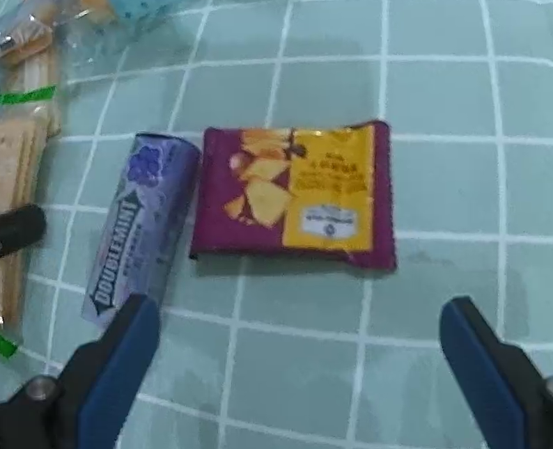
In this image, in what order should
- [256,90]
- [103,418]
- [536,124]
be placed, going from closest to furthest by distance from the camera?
[103,418], [536,124], [256,90]

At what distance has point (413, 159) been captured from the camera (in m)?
0.149

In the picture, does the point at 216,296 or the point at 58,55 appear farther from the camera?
the point at 58,55

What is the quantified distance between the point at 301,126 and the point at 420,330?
89 millimetres

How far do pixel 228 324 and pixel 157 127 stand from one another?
9.4cm

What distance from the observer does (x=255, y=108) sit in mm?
174

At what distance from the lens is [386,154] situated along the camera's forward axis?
0.492ft

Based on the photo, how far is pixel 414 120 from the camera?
0.501 ft

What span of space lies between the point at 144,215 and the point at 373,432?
112 millimetres

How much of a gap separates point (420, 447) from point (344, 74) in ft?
0.475

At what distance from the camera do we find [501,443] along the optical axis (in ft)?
0.227

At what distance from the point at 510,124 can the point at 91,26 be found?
0.677 feet

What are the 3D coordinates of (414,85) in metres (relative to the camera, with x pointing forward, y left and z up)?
(0.156, -0.055, 0.055)

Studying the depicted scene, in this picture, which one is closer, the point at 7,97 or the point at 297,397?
the point at 297,397

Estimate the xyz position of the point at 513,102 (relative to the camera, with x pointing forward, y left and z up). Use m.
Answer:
(0.142, -0.092, 0.046)

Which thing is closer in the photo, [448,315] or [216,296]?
[448,315]

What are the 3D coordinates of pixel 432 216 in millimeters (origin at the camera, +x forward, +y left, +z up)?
(142, -54, 2)

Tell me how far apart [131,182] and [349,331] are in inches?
3.86

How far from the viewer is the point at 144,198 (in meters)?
0.155

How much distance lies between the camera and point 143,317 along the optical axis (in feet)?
0.331

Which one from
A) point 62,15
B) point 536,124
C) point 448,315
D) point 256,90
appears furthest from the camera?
point 62,15

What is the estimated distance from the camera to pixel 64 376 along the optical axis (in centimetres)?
7.8

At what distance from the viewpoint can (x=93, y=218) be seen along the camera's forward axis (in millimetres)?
184
